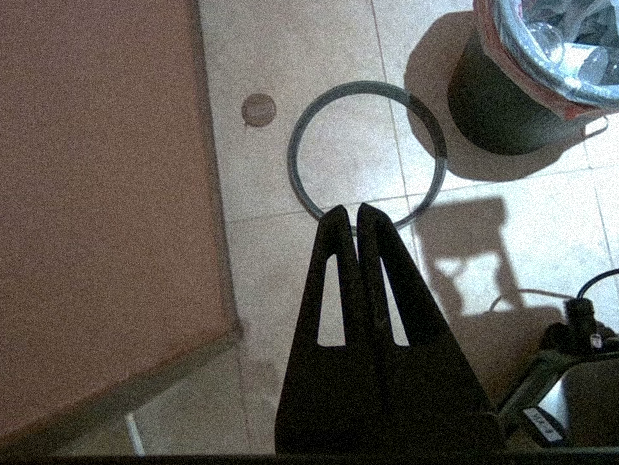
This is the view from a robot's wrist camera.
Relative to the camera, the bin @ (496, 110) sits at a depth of fifty-seven centimetres.
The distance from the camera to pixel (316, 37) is seventy-four centimetres.
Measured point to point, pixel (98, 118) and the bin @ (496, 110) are forty-nine centimetres apart.
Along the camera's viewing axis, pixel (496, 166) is sixty-nine centimetres out.
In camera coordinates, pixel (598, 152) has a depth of sixty-eight centimetres.
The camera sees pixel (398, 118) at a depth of seventy-one centimetres.
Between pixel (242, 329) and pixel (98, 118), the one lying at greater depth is pixel (242, 329).
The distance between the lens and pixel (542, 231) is sixty-seven centimetres.
